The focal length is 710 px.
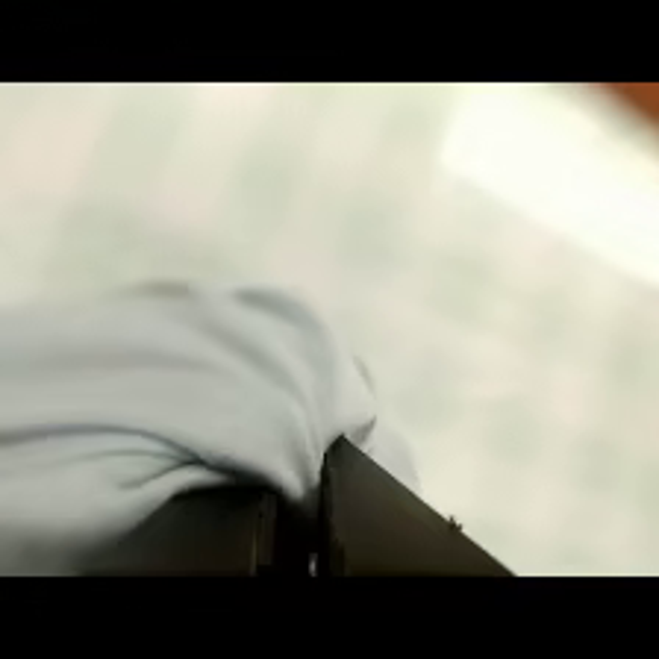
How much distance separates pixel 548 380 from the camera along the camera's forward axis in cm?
49.8

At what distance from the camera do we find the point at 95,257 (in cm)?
37.9

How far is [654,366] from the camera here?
21.08 inches

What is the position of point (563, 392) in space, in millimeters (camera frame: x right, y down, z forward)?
(182, 37, 503)

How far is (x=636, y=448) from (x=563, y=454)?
0.229 ft

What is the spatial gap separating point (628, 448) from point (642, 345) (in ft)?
0.257

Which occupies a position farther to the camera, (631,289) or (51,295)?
(631,289)

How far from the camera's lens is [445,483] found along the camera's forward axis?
1.524ft

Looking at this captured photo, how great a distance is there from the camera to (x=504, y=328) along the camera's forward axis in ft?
1.589

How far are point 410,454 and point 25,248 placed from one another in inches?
10.09

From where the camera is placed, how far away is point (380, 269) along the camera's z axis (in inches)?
17.63

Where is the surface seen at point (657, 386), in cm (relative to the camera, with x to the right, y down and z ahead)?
(26.6, 3.5, 53.6)

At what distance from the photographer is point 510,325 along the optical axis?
48.7 cm

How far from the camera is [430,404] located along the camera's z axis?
0.462 m

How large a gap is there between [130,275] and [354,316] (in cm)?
13.8

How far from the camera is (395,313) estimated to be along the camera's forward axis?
1.480ft

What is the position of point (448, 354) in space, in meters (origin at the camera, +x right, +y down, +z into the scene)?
(0.093, 0.009, 0.466)

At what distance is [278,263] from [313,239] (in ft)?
0.091

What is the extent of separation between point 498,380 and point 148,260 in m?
0.247
